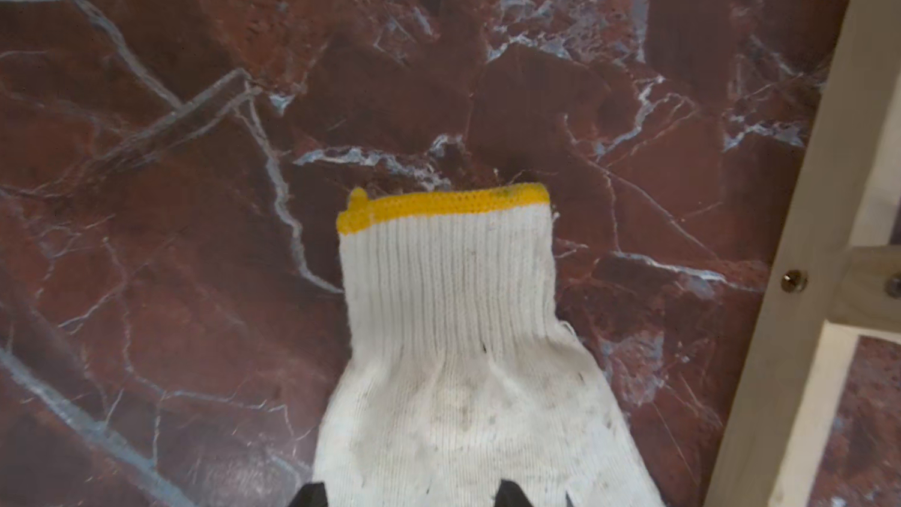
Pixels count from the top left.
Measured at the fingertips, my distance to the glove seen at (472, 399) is 0.050m.
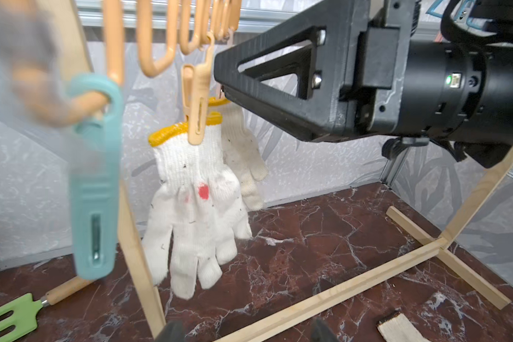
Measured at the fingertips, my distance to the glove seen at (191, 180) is 0.114m.
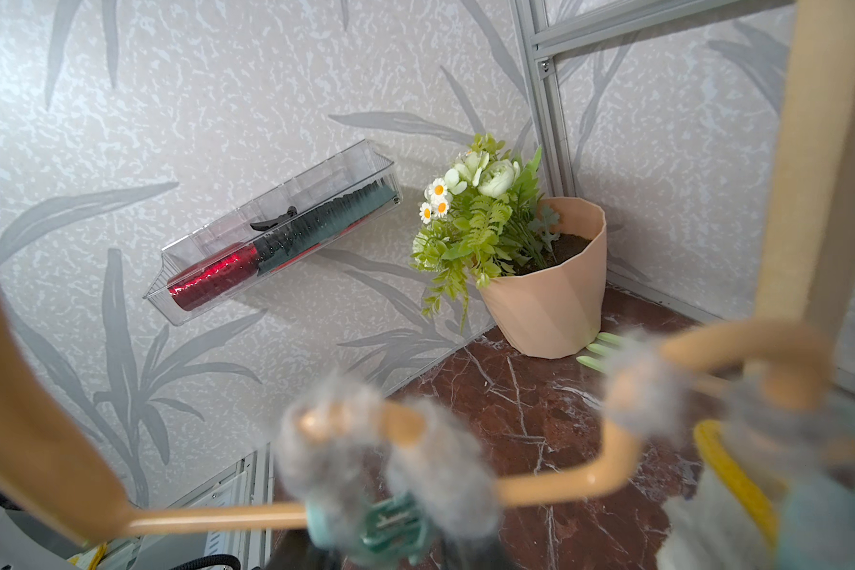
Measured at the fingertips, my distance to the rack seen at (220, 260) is 0.399m.
